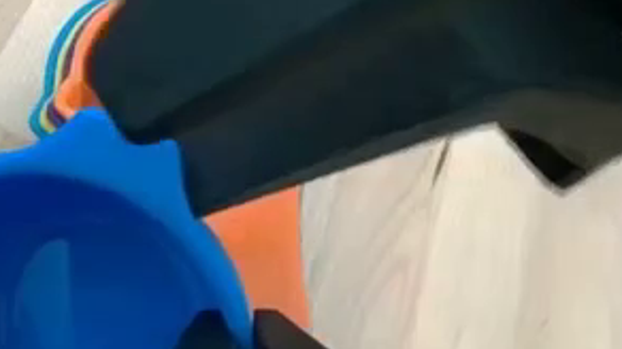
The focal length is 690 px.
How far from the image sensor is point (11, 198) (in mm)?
101

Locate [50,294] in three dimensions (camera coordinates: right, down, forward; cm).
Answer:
(-4.5, 2.1, 11.4)

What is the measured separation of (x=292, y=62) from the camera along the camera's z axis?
0.240ft

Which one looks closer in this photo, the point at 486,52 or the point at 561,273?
the point at 486,52

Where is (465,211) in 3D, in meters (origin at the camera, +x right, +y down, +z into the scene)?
(0.063, 0.017, 0.313)

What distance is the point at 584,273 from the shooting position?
33.2 cm

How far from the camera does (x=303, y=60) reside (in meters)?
0.073

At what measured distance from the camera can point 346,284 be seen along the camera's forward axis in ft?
0.886

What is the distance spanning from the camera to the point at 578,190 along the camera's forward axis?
1.156 feet

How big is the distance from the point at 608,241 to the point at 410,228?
0.354 feet

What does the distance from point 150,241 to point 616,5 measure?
0.080 meters

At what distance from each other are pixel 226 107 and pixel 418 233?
0.229 metres

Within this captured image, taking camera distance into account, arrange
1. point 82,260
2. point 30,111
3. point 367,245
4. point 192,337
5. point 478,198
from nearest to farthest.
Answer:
point 192,337 → point 82,260 → point 30,111 → point 367,245 → point 478,198

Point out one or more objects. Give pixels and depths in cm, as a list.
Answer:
- blue measuring cup [30, 341]: 11.5 cm

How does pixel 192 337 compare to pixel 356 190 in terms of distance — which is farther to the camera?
pixel 356 190

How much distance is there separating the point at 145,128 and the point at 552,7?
2.40 inches

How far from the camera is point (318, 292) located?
10.35 inches

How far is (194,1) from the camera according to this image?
0.241 feet
